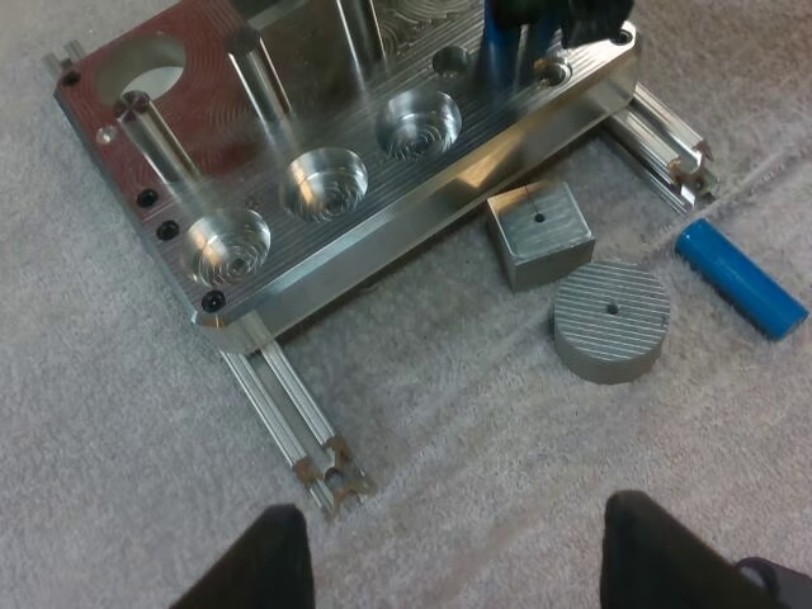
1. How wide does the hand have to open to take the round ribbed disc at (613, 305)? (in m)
0.048m
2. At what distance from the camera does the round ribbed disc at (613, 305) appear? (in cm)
33.7cm
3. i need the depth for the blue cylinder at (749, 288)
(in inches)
13.6in
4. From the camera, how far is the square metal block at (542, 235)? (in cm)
35.5cm
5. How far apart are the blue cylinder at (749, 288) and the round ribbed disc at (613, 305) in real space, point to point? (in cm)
6.3cm
